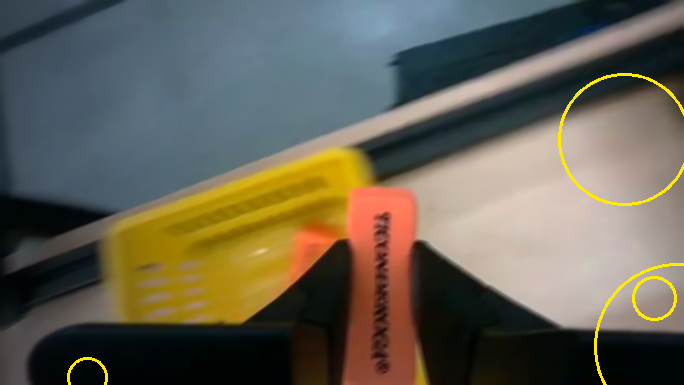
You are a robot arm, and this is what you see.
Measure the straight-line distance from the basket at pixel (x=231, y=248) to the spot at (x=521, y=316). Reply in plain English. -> It comes to 16.1 centimetres.
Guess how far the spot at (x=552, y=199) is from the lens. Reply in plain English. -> Approximately 17.9 centimetres.
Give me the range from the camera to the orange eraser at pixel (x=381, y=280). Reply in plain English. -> The depth is 9.3 centimetres.
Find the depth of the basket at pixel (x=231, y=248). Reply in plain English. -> Close to 19.2 centimetres.
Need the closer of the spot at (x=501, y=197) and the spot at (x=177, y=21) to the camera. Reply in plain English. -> the spot at (x=501, y=197)
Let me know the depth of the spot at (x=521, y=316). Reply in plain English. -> Maybe 6.2 centimetres.
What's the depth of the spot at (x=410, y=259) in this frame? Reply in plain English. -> The depth is 9.5 centimetres.
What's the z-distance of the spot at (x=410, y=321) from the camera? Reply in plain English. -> Somewhere near 9.2 centimetres.
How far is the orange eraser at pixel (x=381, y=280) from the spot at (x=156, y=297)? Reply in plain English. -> The distance is about 11.6 centimetres.
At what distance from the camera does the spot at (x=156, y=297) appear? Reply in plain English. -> Close to 15.5 centimetres.
